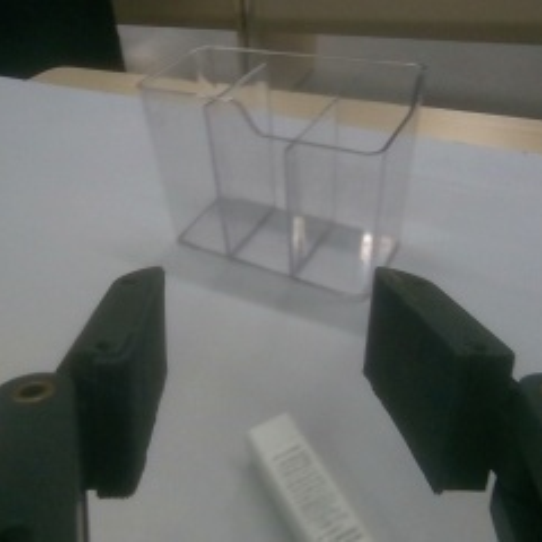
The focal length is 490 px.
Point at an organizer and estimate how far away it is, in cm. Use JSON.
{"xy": [292, 197], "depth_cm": 23.7}
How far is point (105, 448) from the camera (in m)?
0.07
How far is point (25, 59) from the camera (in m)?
1.22
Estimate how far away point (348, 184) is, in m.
0.22
